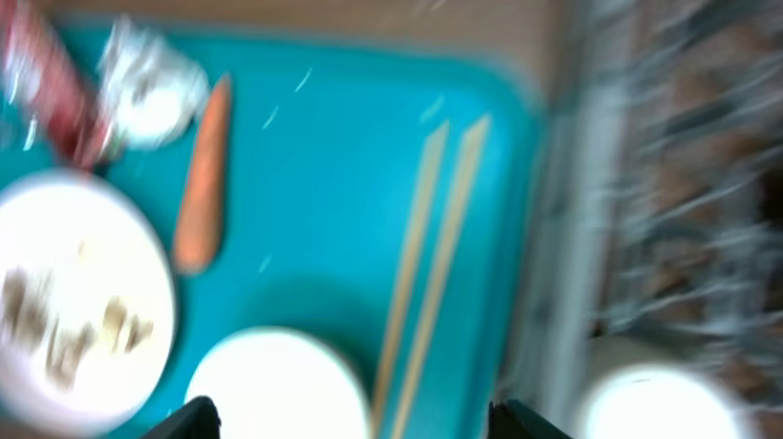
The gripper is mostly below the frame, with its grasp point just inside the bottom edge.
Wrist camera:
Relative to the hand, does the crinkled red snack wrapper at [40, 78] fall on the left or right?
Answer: left
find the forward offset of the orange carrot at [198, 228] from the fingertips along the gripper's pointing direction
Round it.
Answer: 8 in
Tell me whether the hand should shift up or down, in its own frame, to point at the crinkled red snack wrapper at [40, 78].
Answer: up
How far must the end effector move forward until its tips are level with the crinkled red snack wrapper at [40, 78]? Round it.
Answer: 11 in
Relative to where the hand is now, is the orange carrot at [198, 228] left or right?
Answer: left
